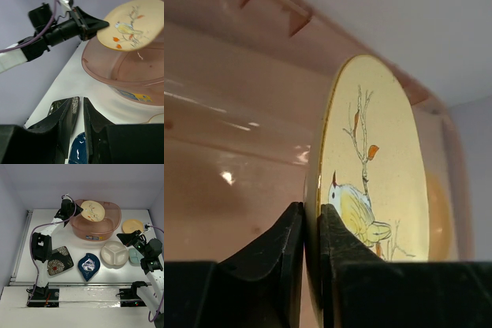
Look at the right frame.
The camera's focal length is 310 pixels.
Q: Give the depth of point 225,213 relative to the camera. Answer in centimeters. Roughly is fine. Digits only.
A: 31
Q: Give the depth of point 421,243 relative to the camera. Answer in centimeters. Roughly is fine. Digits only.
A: 26
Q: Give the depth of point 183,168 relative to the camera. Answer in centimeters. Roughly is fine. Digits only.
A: 29
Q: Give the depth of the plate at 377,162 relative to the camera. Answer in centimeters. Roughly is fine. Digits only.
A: 20
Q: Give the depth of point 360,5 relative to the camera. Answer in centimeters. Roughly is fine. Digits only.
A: 31
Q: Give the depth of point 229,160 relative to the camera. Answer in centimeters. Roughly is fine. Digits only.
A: 33
